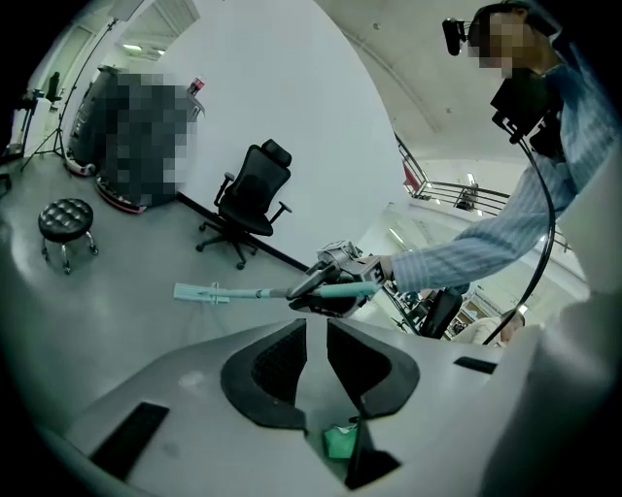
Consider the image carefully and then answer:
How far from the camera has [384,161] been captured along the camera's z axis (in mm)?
1707

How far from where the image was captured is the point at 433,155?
3.829 meters

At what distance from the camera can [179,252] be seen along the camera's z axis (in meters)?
0.896

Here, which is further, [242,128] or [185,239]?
[242,128]

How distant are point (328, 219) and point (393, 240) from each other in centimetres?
515.1

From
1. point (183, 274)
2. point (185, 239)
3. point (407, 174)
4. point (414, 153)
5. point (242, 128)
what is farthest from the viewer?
point (414, 153)

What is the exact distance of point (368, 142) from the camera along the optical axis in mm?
1552

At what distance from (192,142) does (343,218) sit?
203.0 cm

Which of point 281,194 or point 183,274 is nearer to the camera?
point 183,274

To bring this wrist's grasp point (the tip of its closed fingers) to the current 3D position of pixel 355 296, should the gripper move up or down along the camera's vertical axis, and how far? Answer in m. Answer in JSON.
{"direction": "down", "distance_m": 0.032}

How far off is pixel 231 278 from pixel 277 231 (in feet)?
2.870

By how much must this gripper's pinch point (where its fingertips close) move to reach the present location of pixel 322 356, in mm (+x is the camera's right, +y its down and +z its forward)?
(68, 820, 906)

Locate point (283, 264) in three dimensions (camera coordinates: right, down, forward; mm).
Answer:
(-390, 221, 1921)

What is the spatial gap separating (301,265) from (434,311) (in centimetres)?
166.5

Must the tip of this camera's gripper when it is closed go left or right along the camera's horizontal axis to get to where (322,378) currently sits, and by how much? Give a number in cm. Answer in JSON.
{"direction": "right", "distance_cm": 5.9}

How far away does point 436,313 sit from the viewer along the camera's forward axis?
0.885 meters

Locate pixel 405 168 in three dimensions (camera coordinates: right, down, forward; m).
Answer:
(2.580, -2.214, 3.383)

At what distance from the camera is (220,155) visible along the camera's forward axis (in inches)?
50.54

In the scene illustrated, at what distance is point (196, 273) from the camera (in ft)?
2.921

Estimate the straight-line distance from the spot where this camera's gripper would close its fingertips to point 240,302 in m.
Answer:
1.077

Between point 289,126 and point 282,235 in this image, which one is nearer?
point 289,126

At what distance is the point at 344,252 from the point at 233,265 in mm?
1257

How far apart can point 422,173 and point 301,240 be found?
4.295 m

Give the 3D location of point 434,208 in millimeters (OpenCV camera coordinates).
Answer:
(2934, -958, 2868)

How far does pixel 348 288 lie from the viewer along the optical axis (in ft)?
0.791

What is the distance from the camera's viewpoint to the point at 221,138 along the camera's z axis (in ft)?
3.927

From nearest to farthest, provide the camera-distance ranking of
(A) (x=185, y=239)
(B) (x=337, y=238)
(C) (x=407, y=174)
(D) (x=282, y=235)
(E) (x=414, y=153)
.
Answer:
(A) (x=185, y=239) → (D) (x=282, y=235) → (B) (x=337, y=238) → (C) (x=407, y=174) → (E) (x=414, y=153)
